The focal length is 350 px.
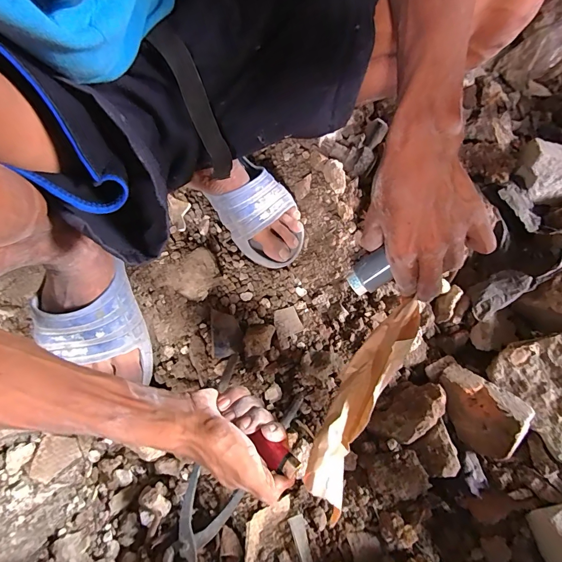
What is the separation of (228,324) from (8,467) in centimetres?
28.7

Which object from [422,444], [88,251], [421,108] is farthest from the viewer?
[422,444]

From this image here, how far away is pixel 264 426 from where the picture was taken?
34.4 centimetres

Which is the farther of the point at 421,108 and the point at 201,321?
the point at 201,321

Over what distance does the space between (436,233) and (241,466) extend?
25.8 cm

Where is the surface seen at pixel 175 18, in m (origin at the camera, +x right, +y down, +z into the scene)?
(-0.088, -0.217, 0.292)

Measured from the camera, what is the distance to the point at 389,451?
438 millimetres

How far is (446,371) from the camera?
47.3 centimetres

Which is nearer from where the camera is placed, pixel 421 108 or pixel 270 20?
pixel 421 108

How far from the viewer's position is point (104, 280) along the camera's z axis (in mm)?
400

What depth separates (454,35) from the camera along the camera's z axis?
0.834ft

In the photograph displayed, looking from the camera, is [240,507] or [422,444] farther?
[422,444]

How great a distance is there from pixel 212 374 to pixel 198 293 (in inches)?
4.35

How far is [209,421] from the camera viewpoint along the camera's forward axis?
0.32 m

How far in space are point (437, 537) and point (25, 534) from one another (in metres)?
0.48

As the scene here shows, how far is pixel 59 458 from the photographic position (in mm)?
413

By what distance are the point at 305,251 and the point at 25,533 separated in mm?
471

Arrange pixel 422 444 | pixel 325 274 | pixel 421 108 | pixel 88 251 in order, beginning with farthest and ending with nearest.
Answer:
1. pixel 325 274
2. pixel 422 444
3. pixel 88 251
4. pixel 421 108

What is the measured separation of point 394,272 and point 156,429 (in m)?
0.25

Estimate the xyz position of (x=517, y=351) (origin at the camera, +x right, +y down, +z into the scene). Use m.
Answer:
(0.304, 0.091, 0.455)

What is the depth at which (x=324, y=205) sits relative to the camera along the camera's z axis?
0.54m

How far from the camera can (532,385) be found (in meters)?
0.44

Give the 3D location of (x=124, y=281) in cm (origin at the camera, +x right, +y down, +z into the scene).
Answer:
(-19.3, 0.1, 43.7)
